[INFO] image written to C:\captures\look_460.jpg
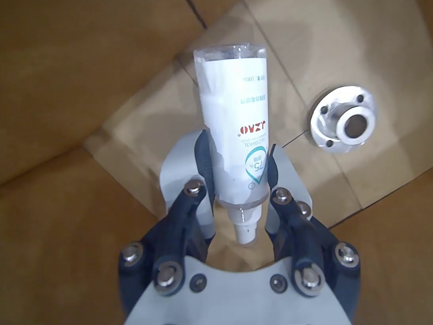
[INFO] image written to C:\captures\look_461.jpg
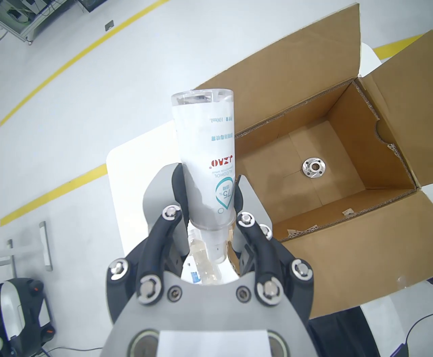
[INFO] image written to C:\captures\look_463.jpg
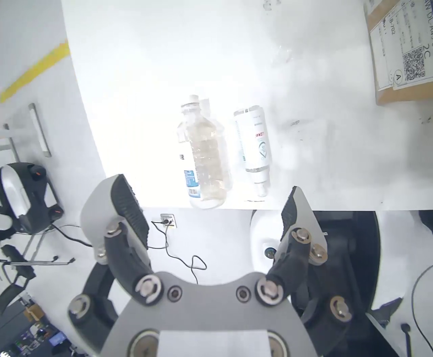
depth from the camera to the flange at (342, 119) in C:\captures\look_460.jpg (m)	0.140
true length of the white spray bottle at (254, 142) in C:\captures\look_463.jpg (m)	0.145
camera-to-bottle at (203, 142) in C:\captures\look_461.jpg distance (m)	0.097
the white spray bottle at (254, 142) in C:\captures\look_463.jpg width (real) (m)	0.042
